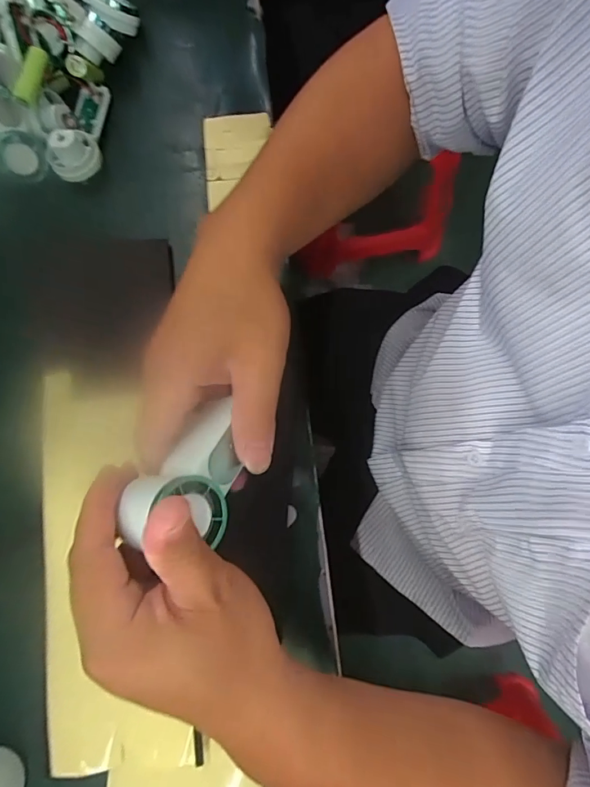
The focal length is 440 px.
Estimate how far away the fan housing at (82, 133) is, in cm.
36.2
